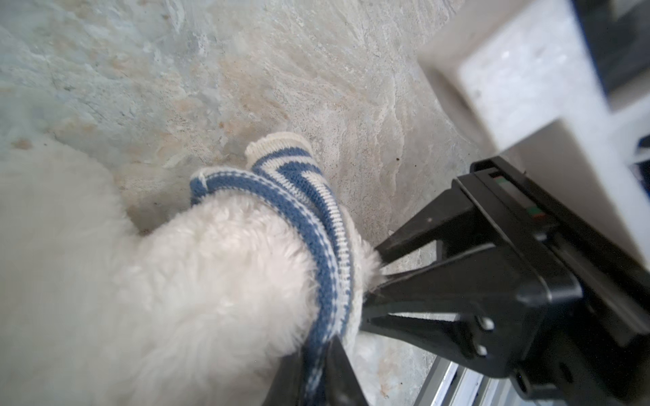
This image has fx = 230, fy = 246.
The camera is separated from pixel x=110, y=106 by 16.0 centimeters.
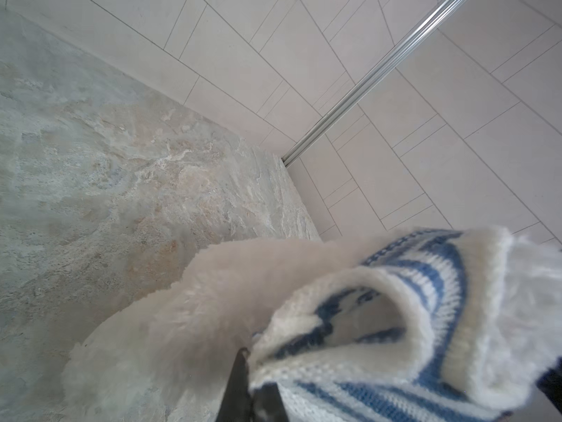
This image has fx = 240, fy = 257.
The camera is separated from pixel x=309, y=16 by 60.4 centimeters.
